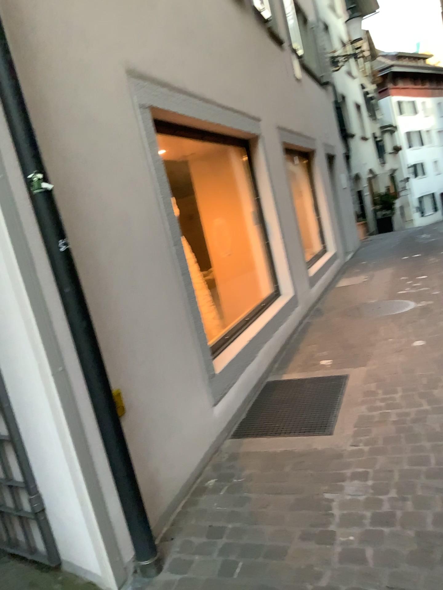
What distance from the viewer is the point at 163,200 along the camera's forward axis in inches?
109

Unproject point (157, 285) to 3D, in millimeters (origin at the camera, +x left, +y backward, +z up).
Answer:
(329, -2559, 14)

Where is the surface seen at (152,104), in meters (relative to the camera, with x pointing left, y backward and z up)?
(0.40, -2.89, 1.08)

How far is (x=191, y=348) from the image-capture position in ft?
9.26

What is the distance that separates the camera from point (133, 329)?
230 centimetres

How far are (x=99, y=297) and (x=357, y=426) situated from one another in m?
1.65

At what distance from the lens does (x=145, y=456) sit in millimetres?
2203

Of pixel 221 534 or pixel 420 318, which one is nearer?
pixel 221 534

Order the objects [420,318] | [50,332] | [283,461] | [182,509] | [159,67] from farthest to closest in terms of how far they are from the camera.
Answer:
[420,318]
[159,67]
[283,461]
[182,509]
[50,332]

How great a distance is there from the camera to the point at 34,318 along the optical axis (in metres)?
1.79

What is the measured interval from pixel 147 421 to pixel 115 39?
6.41ft

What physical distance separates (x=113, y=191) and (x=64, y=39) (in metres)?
0.68

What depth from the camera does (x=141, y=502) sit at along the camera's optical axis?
2018 millimetres

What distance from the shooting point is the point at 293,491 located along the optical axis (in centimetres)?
235

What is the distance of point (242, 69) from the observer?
15.0 feet

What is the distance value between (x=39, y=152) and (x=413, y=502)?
6.81ft

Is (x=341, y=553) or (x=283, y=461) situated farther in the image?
(x=283, y=461)

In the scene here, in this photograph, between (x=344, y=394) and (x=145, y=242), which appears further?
(x=344, y=394)

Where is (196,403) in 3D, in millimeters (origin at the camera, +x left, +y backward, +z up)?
(136, -2775, -646)

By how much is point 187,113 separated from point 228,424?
82.4 inches

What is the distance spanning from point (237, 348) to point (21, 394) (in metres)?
1.83

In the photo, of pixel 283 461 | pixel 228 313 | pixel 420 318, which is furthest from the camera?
pixel 420 318

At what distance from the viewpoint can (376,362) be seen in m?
3.73
